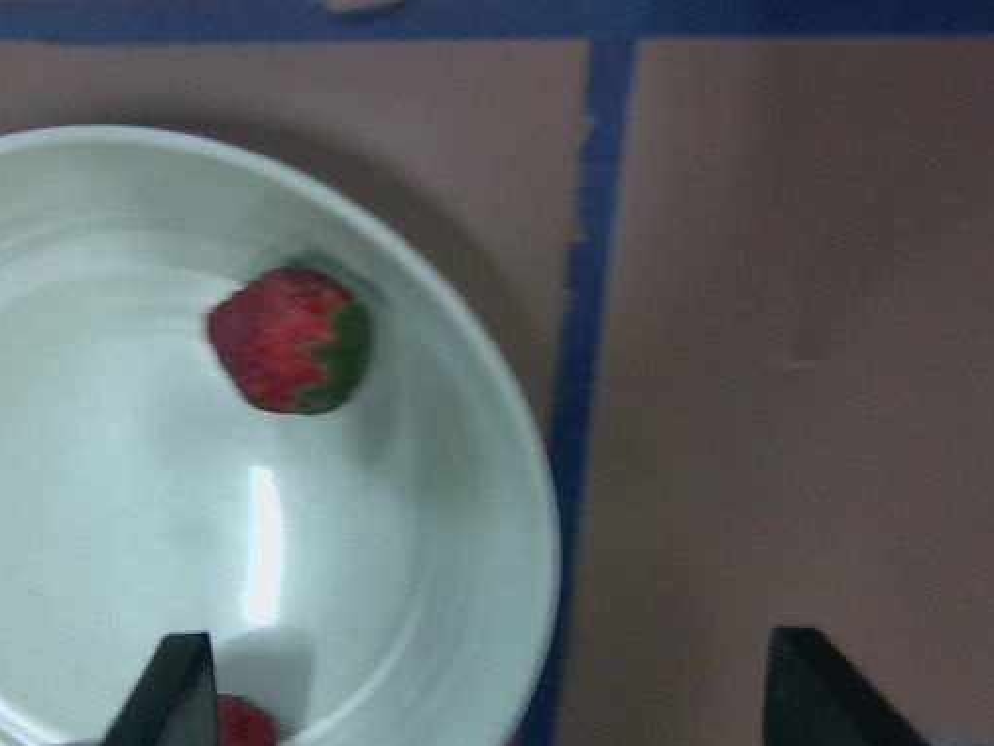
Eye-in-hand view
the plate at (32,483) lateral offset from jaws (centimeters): left 10.9
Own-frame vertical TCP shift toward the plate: up
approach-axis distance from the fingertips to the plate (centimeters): 6.9
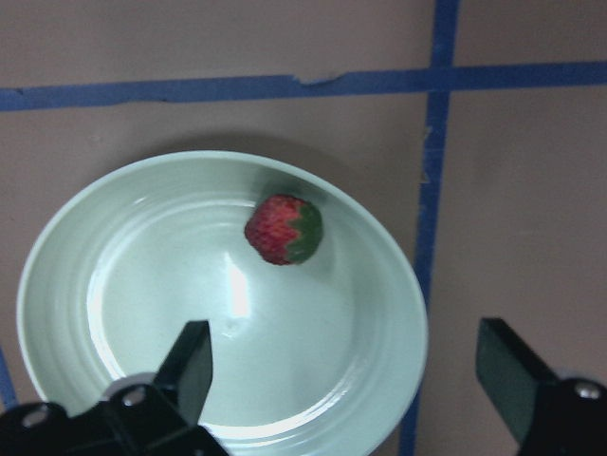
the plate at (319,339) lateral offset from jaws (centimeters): left 0.9
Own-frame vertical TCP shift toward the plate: down
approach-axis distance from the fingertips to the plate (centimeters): 6.6
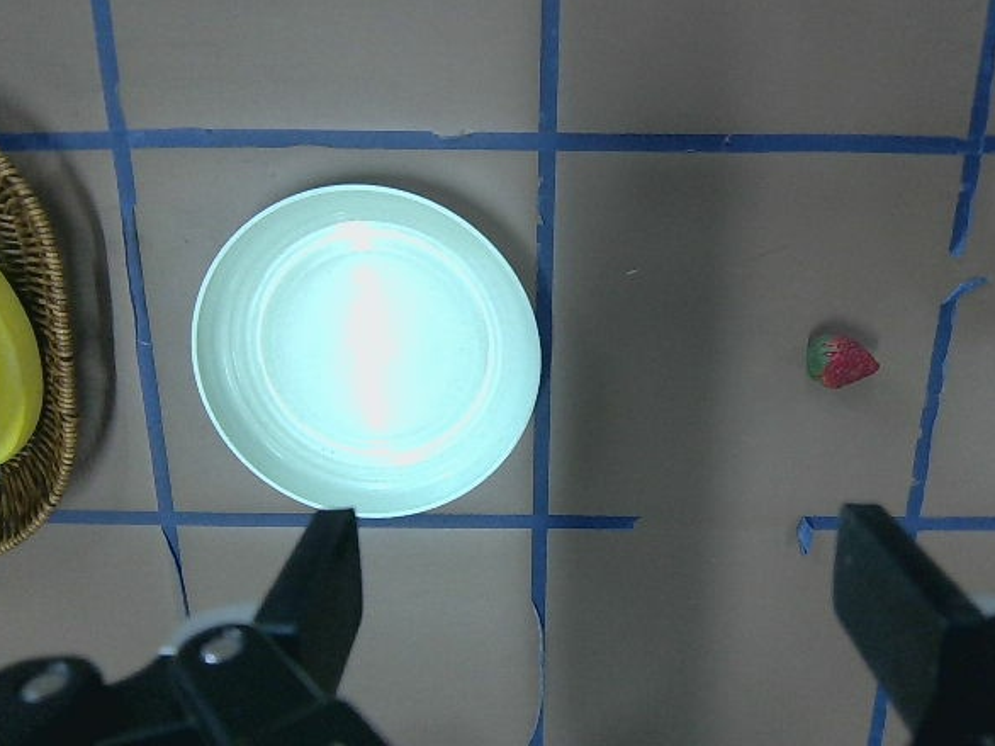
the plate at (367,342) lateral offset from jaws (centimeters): left 11.8
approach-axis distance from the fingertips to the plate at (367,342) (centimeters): 30.5
